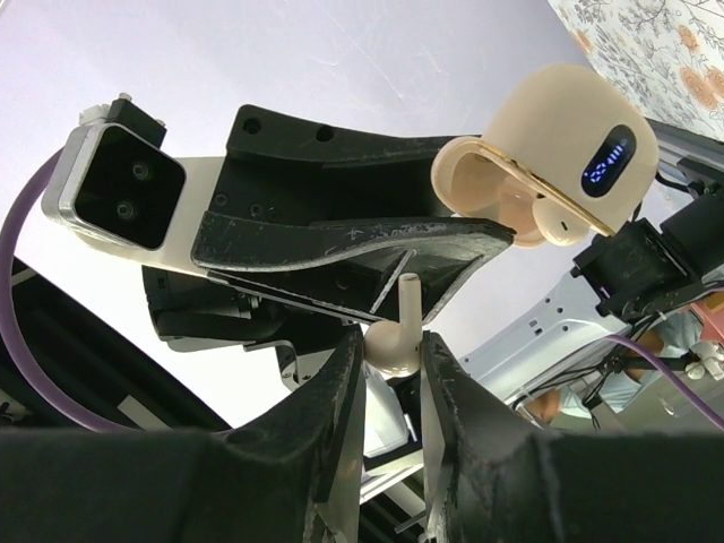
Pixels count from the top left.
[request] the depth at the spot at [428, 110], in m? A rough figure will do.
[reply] 0.72 metres
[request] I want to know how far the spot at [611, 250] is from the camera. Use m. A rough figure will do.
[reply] 0.44 metres
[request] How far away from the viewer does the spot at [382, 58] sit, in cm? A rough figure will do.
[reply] 70 centimetres
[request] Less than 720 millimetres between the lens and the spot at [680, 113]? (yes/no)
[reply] yes
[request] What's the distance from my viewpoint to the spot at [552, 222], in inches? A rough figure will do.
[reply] 5 inches
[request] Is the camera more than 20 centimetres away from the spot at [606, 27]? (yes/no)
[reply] yes
